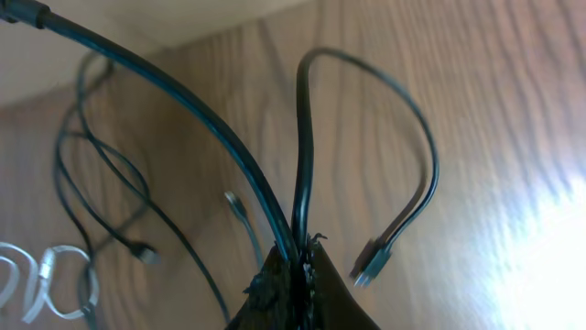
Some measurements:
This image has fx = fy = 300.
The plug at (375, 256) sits 257 millimetres from the camera.
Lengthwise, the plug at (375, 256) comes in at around 45 millimetres.
